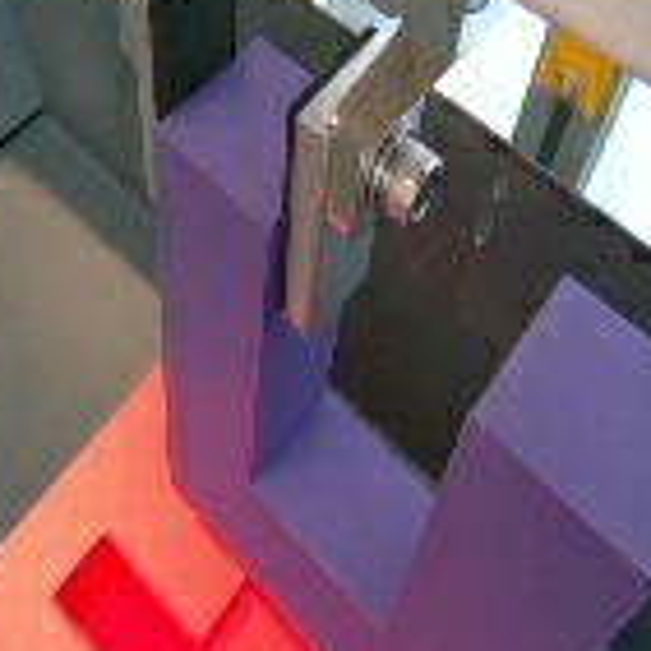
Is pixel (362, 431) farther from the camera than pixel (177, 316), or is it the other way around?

pixel (362, 431)

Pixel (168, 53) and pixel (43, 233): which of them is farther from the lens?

pixel (43, 233)

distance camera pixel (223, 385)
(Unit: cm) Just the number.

16.7

